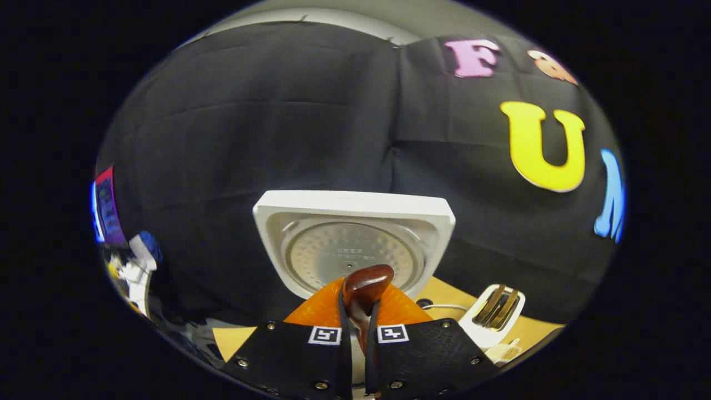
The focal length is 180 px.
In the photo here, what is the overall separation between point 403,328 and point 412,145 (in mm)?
681

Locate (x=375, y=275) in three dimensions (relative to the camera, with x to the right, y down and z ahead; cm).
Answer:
(1.1, 4.8, 9.5)

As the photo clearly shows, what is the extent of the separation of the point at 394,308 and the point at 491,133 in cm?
64.1

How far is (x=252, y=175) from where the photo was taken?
0.674 m

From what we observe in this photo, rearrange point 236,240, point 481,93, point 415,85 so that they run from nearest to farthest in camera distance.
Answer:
point 481,93 < point 415,85 < point 236,240

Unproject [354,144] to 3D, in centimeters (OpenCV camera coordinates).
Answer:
(-1.4, -29.1, 74.5)

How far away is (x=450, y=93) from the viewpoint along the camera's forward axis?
48.1 cm

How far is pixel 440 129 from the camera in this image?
547 millimetres

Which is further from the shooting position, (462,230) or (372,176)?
(372,176)

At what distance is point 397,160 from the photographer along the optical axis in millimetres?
700

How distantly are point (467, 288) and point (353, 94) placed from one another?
3.544 ft

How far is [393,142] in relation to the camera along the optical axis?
690 millimetres

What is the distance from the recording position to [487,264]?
479 millimetres

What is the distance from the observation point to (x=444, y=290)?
462mm

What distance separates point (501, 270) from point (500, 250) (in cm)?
8.5

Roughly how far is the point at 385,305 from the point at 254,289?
1049mm

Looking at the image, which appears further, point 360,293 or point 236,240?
point 236,240

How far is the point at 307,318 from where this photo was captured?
7.9 cm

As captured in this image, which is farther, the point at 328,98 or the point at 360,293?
the point at 328,98

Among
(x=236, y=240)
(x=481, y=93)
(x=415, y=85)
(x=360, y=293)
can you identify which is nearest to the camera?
(x=360, y=293)

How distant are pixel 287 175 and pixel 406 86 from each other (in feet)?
2.227

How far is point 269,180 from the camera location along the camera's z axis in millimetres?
718

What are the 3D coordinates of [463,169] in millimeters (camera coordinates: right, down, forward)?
(365, -132, 530)
